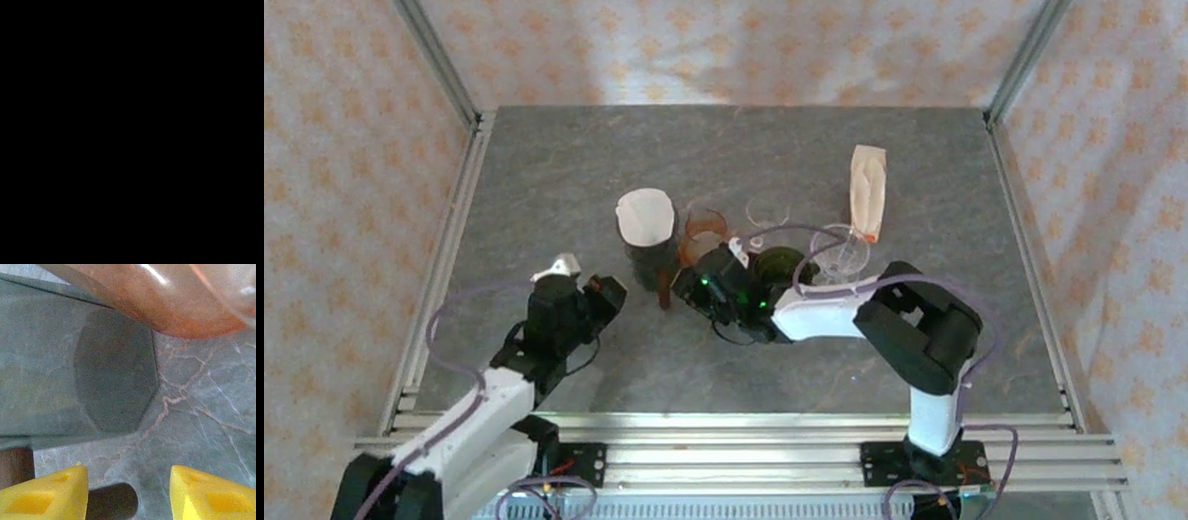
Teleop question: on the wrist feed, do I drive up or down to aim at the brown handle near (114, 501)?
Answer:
Down from the camera's view.
